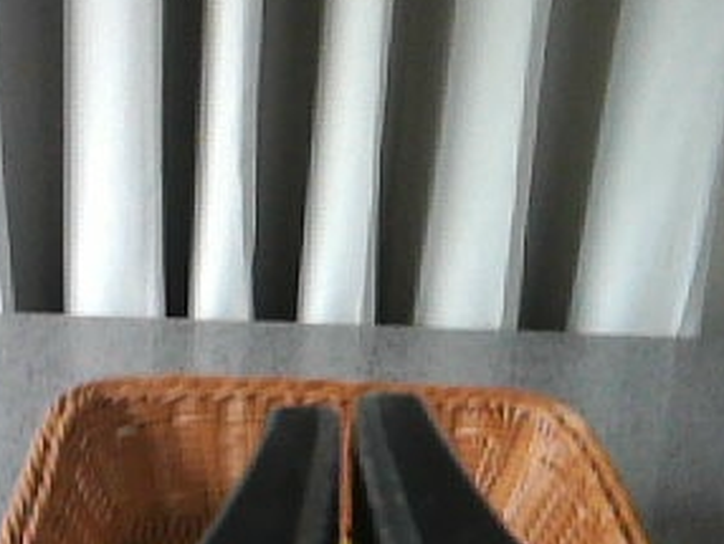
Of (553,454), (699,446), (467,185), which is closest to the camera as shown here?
(553,454)

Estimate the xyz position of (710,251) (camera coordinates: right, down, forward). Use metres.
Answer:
(0.223, -0.013, 0.798)

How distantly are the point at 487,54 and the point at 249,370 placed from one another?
9.17 inches

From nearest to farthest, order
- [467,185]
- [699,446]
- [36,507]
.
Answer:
[36,507], [699,446], [467,185]

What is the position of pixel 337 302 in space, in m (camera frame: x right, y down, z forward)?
(-0.015, 0.019, 0.790)

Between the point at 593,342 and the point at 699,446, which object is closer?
the point at 699,446

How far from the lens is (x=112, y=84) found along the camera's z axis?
2.404ft

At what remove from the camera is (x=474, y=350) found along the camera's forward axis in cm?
78.3

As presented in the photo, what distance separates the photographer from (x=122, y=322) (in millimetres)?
779

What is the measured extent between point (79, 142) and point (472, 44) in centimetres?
24.5

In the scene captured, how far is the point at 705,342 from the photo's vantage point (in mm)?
818

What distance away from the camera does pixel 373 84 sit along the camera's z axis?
0.724 metres

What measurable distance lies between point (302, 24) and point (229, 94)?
0.062 metres

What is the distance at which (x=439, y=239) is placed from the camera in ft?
2.570

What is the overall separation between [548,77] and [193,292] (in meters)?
0.263

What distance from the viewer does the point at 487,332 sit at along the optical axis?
810 mm

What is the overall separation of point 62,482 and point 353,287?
0.986 feet

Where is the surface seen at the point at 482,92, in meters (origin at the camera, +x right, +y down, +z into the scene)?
(0.072, -0.107, 0.734)

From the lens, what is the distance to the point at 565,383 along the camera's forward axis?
75.4 cm

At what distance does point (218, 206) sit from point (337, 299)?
0.096 meters

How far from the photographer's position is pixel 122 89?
73.4 centimetres

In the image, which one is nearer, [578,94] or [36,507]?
[36,507]

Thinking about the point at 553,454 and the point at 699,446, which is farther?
the point at 699,446
